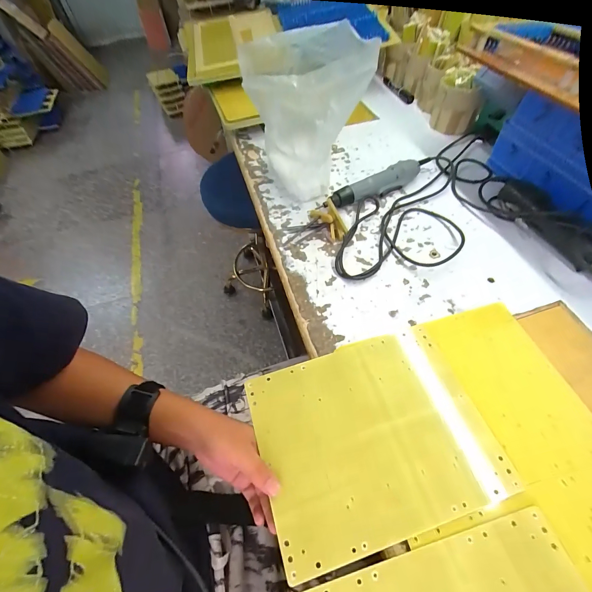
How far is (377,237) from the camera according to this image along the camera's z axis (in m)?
0.51

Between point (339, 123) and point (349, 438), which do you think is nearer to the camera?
point (349, 438)

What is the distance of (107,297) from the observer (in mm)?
1390

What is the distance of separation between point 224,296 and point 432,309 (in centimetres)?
108.5

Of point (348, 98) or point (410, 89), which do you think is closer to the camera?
point (348, 98)

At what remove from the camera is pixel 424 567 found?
270 mm

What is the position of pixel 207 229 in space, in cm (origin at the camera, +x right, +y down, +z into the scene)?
(-47.7, -35.9, 162.6)

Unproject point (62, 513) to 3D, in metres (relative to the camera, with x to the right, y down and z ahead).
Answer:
(-0.174, 0.162, 0.225)

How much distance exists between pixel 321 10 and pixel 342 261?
2.722 feet

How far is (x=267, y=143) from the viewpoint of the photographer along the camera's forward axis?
2.106 feet

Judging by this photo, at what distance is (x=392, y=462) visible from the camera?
316 millimetres

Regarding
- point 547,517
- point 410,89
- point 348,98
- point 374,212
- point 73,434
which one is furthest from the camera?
point 410,89

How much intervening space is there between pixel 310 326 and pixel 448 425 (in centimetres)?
19.9

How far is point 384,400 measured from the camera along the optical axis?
1.150 ft

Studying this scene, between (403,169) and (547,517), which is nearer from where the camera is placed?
(547,517)

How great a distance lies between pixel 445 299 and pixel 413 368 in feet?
0.42

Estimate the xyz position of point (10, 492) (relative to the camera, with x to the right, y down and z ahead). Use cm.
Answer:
(-18.2, 12.5, 19.2)

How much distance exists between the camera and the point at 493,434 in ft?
1.07

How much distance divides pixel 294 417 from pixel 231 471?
0.09 metres

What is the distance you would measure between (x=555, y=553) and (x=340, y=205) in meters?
0.51

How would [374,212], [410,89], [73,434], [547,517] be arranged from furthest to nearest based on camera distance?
[410,89], [374,212], [73,434], [547,517]

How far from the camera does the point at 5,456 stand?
0.646 feet

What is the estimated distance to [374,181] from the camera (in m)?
0.56
